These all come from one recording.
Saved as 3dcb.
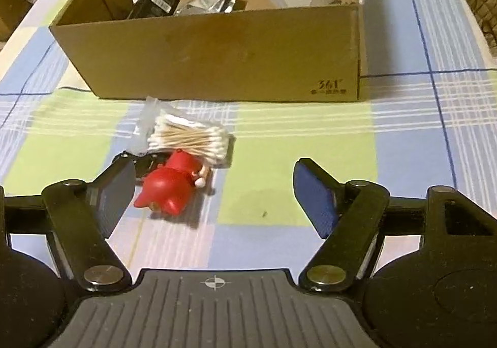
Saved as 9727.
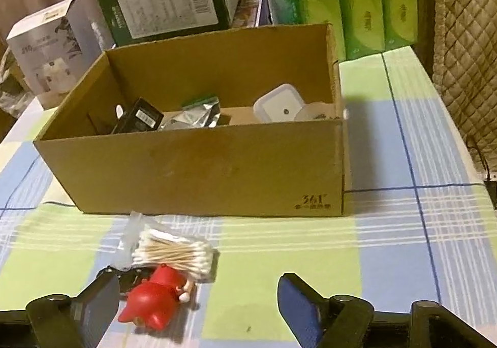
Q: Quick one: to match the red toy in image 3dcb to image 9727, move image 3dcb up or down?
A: down
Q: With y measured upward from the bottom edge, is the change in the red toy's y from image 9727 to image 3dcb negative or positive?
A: positive
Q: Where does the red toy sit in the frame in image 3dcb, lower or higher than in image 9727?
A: higher
